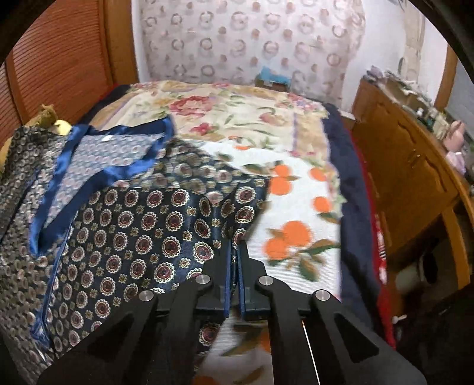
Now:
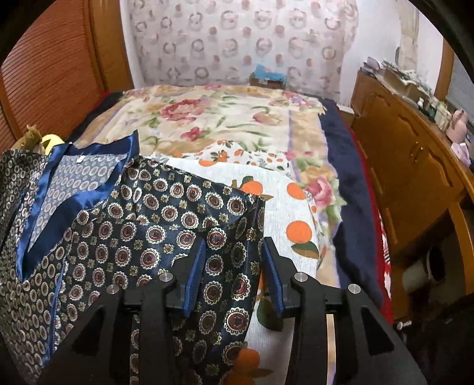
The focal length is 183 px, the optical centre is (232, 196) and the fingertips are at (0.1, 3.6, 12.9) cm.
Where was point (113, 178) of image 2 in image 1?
[151, 154]
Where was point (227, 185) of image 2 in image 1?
[262, 165]
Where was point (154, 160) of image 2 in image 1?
[190, 143]
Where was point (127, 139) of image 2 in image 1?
[161, 121]
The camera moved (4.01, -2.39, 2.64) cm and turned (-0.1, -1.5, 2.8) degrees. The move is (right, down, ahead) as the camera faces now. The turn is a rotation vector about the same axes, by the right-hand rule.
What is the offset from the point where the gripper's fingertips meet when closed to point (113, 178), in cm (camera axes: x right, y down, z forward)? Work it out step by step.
In image 1: (151, 154)
Lens distortion: too large to triangulate
Depth by eye ≈ 15.6 cm
Right of the camera ≈ -12.2 cm
Down from the camera ≈ -1.8 cm
From the fingertips = (right, down, depth) − fingertips = (-12.2, -1.8, 15.6) − (0.1, 3.6, 12.9) = (-12.3, -5.4, 2.7) cm
Would closing now pinch that exact spot? no
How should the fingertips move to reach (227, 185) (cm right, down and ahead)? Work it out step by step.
In image 1: (262, 165)
Lens distortion: small
Without the rotation = (262, 165) rotated by (0.1, 1.5, -2.8) degrees = (265, 163)
Shift in x = 265 − 227 = 38 px
Pixels from centre = 265 − 232 = 33 px
Depth = (focal length × move right − pixels from centre × move ahead) ÷ shift = (183 × 4.01 − 33 × 2.64) ÷ 38 = (733.83 − 87.12) ÷ 38 = 646.71 ÷ 38 = 17.0 cm
Right of the camera = (x − centre x) × depth ÷ focal length = (227 − 232) × 17.0 ÷ 183 = -0.5 cm
Down from the camera = (y − centre y) × depth ÷ focal length = (185 − 196) × 17.0 ÷ 183 = -1.0 cm
From the fingertips = (right, down, depth) − fingertips = (-0.5, -1.0, 17.0) − (0.1, 3.6, 12.9) = (-0.6, -4.6, 4.1) cm
Would closing now pinch that exact spot? no
